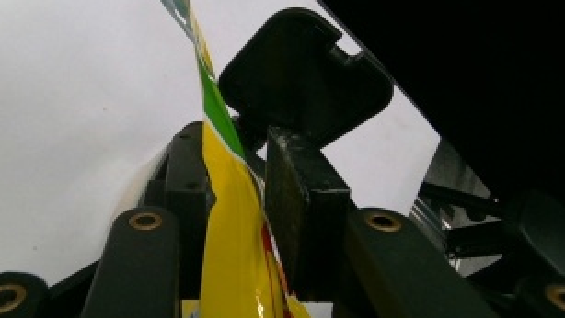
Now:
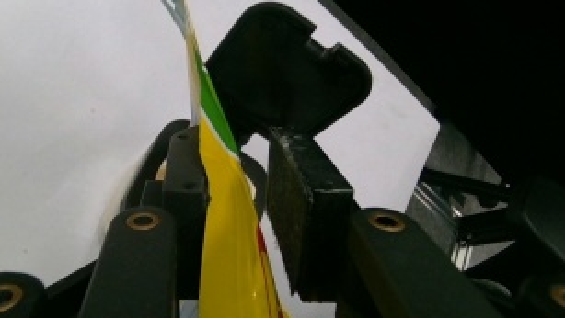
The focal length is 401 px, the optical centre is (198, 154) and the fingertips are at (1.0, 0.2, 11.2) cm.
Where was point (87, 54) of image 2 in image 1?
[101, 53]
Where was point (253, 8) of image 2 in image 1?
[279, 13]
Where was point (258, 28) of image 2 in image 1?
[284, 33]
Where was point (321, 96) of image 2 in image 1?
[340, 103]
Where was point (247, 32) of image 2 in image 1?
[272, 37]
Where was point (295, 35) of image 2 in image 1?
[320, 42]
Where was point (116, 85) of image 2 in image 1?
[129, 85]
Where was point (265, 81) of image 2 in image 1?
[286, 86]
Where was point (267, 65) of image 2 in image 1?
[290, 70]
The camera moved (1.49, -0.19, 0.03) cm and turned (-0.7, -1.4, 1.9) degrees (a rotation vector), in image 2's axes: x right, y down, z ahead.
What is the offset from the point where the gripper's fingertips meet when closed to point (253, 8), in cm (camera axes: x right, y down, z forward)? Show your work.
Match in image 1: (279, 13)
Lens distortion: small
Without the rotation = (279, 13) rotated by (0.7, 1.4, -1.9) degrees = (285, 4)
Disparity in x = 285 − 253 = 32 px
Pixels from centre = 285 − 198 = 87 px
Depth = (focal length × move right − pixels from centre × move ahead) ÷ disparity = (401 × 1.49 − 87 × 0.03) ÷ 32 = (597.49 − 2.61) ÷ 32 = 594.88 ÷ 32 = 18.6 cm
Right of the camera = (x − centre x) × depth ÷ focal length = (253 − 198) × 18.6 ÷ 401 = 2.6 cm
Down from the camera = (y − centre y) × depth ÷ focal length = (8 − 154) × 18.6 ÷ 401 = -6.8 cm
Offset = (right, down, depth) − fingertips = (2.6, -6.8, 18.6) − (1.0, 0.2, 11.2) = (1.6, -7.0, 7.4) cm
Between the fingers? no
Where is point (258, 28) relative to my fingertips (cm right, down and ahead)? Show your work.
Match in image 1: (284, 33)
Lens distortion: small
Without the rotation = (284, 33) rotated by (0.7, 1.4, -1.9) degrees = (290, 24)
Disparity in x = 290 − 258 = 32 px
Pixels from centre = 290 − 198 = 92 px
Depth = (focal length × move right − pixels from centre × move ahead) ÷ disparity = (401 × 1.49 − 92 × 0.03) ÷ 32 = (597.49 − 2.76) ÷ 32 = 594.73 ÷ 32 = 18.6 cm
Right of the camera = (x − centre x) × depth ÷ focal length = (258 − 198) × 18.6 ÷ 401 = 2.8 cm
Down from the camera = (y − centre y) × depth ÷ focal length = (28 − 154) × 18.6 ÷ 401 = -5.8 cm
Offset = (right, down, depth) − fingertips = (2.8, -5.8, 18.6) − (1.0, 0.2, 11.2) = (1.8, -6.0, 7.4) cm
Between the fingers? no
